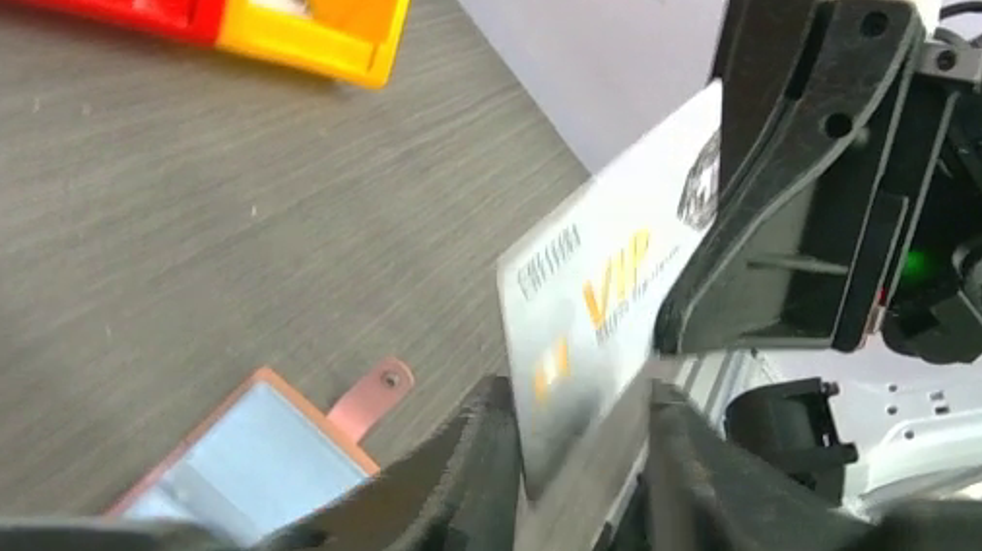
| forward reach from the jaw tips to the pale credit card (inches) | 0.4 |
